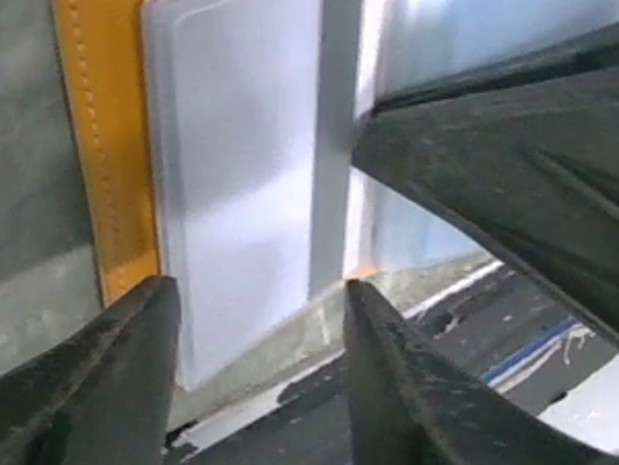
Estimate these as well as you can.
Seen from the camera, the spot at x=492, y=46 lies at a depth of 18.5 cm.
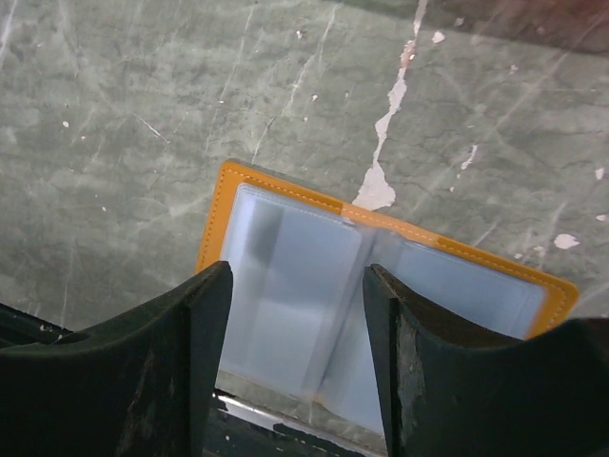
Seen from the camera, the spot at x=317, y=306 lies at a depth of 18.0 cm.
